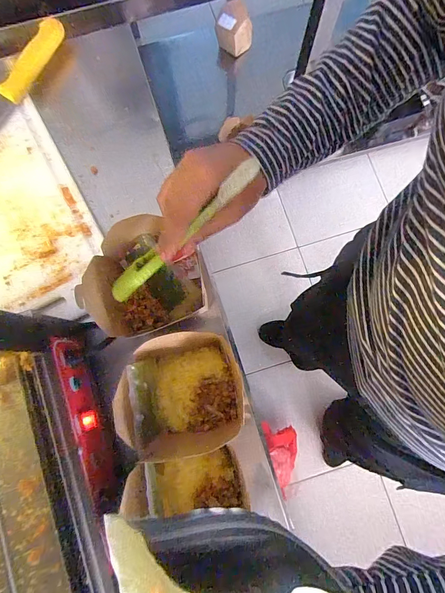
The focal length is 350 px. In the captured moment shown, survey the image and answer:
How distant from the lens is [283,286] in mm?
1376

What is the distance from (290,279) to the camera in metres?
1.38

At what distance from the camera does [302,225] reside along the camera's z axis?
132.5 centimetres

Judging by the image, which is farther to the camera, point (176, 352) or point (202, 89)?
point (202, 89)

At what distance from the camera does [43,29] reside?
0.51 m

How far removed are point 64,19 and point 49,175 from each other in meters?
0.27

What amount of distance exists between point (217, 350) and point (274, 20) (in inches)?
55.99

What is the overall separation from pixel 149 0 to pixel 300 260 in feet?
3.19

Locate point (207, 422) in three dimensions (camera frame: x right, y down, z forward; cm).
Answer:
(-1.7, 14.5, 40.0)

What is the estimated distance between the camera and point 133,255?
42.9cm

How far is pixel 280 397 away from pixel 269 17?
4.609 feet

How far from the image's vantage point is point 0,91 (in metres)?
0.49

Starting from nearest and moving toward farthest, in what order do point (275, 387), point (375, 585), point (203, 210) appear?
point (375, 585)
point (203, 210)
point (275, 387)

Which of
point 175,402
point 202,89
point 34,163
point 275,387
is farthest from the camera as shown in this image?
point 202,89

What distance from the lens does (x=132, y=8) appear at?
57.5cm

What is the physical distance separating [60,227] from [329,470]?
116.2 centimetres

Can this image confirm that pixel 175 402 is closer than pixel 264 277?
Yes

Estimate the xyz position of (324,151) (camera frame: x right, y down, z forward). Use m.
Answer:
(0.103, -0.147, 0.353)

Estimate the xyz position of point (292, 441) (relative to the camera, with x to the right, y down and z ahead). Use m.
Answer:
(0.226, 0.466, 1.114)

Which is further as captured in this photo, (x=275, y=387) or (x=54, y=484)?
(x=275, y=387)

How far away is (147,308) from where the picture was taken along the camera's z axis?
0.42 metres

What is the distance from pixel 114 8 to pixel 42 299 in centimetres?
49.1

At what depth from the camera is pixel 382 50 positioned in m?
0.30
